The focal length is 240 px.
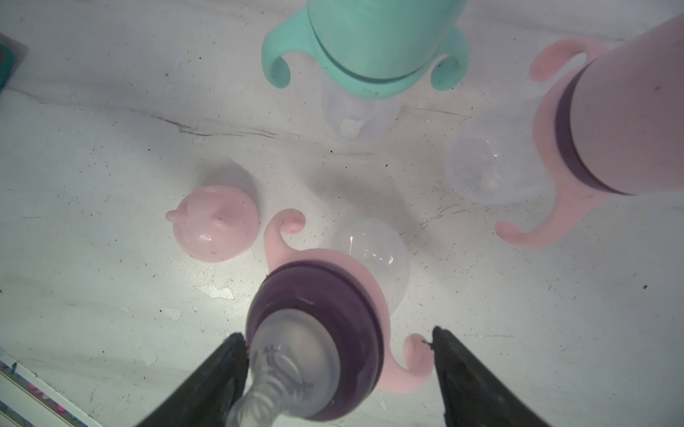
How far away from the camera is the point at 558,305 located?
0.26 metres

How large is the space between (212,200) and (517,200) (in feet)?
0.98

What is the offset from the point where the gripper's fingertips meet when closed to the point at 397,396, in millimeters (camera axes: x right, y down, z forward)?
(62, 134, 157)

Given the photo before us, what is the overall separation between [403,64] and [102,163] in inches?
11.46

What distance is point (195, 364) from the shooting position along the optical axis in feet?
0.79

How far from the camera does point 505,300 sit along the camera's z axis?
256 millimetres

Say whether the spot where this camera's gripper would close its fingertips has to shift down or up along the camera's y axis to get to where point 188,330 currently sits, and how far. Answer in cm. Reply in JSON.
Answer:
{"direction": "down", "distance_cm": 6.4}

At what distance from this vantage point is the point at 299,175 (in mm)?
244

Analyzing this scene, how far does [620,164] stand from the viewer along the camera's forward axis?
0.339ft

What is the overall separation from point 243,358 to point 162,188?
0.21m

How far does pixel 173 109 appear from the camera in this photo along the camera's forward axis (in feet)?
0.78

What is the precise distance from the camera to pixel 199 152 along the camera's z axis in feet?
0.79

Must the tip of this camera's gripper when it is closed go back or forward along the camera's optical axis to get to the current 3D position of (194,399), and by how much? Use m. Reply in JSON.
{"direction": "back", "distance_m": 0.031}

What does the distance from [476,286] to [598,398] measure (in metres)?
0.18

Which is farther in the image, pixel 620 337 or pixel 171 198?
pixel 620 337

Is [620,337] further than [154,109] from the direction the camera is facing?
Yes

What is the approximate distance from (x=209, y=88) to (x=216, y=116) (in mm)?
27

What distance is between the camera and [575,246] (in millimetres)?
259

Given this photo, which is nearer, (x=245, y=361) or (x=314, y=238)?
(x=245, y=361)

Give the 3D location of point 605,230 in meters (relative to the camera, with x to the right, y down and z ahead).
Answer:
(0.291, 0.023, 0.260)

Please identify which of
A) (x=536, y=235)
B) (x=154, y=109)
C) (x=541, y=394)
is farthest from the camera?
(x=541, y=394)

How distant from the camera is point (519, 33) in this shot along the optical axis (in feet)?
0.83

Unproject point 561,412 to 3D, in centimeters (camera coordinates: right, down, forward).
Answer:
(24.5, 20.9, 26.1)

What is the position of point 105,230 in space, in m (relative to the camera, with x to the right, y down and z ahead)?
(-0.229, 0.020, 0.236)

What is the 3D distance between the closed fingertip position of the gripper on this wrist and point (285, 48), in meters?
0.14

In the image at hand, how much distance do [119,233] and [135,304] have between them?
0.222ft

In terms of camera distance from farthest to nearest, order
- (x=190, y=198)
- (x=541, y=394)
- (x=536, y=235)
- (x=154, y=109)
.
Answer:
(x=541, y=394), (x=154, y=109), (x=190, y=198), (x=536, y=235)
